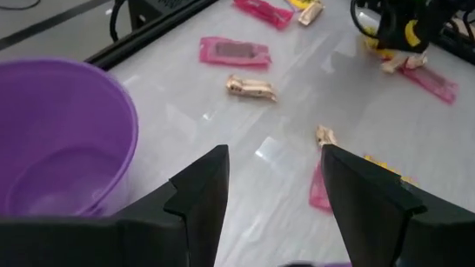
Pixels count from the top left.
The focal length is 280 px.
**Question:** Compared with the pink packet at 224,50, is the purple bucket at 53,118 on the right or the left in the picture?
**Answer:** Left

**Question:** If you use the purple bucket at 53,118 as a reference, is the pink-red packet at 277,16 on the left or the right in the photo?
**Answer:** Right

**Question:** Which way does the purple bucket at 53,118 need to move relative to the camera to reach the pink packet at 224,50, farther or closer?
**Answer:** Farther

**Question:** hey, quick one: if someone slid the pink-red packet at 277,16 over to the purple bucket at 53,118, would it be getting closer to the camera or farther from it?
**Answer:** Closer

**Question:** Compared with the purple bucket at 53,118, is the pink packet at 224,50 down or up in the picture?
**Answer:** Up

